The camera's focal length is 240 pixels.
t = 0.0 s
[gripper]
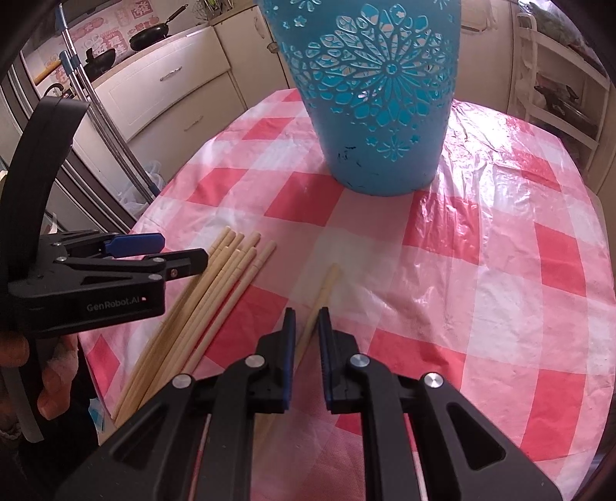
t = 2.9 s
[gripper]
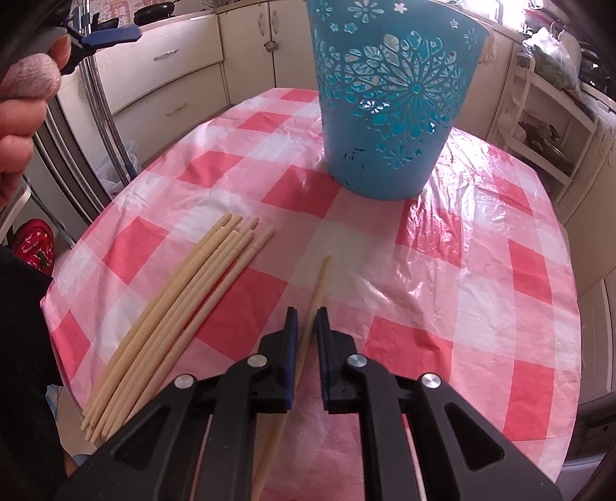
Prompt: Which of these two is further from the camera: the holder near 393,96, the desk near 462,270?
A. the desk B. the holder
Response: A. the desk

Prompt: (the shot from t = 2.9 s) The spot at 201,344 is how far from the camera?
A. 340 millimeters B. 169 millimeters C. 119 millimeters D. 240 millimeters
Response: C. 119 millimeters

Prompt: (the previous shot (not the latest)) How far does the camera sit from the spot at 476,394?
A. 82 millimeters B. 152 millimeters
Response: A. 82 millimeters

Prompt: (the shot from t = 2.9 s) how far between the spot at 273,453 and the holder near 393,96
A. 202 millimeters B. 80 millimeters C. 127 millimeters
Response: A. 202 millimeters

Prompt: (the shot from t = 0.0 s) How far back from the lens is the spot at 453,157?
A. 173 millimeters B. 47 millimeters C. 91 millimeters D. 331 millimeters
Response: A. 173 millimeters

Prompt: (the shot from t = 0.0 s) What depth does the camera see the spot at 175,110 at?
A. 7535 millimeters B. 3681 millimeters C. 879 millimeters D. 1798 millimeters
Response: C. 879 millimeters

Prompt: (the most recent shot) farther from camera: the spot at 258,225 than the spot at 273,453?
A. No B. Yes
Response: B. Yes

